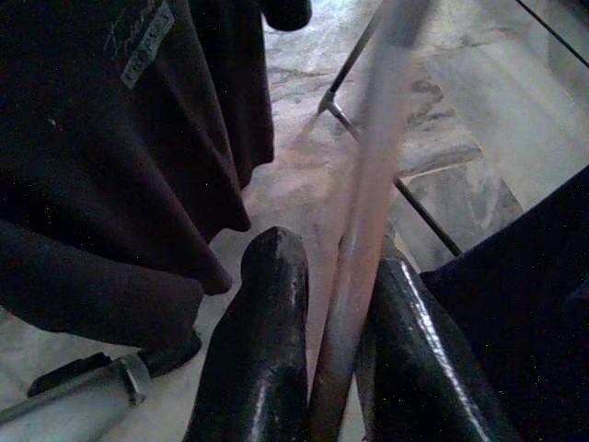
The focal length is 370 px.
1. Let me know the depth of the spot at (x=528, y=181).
~0.807 m.
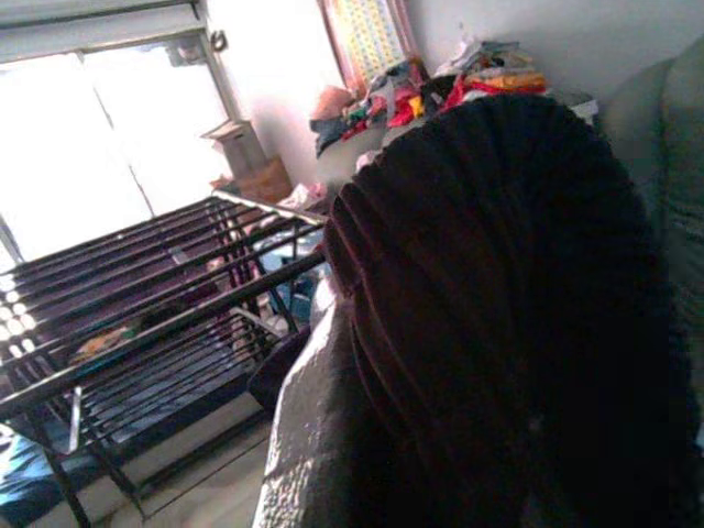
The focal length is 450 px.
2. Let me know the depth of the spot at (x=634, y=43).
~0.877 m.
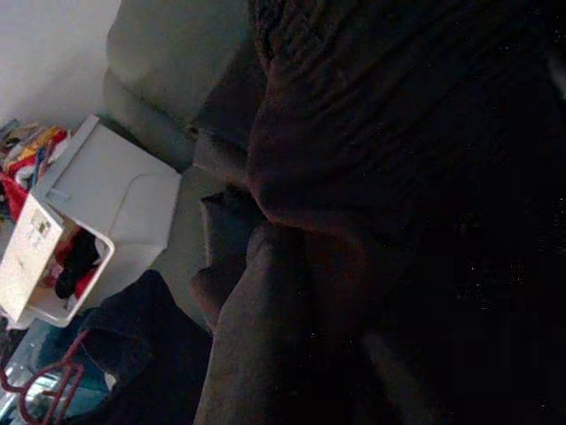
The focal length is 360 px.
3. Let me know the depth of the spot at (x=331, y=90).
~0.071 m.
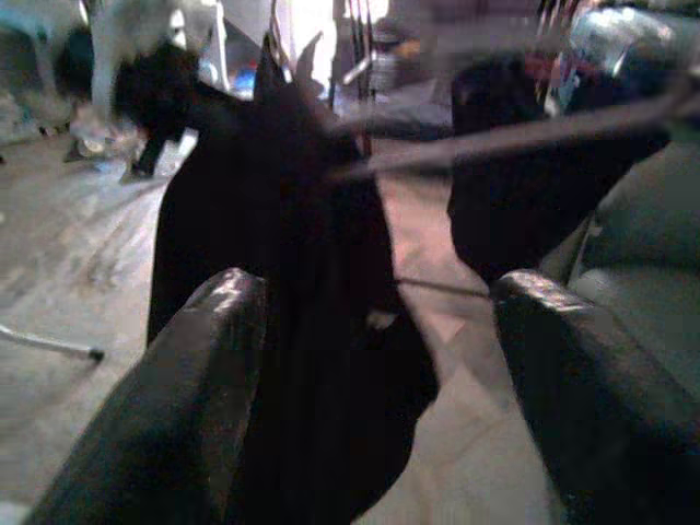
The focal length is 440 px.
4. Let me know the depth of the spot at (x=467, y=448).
~0.857 m.
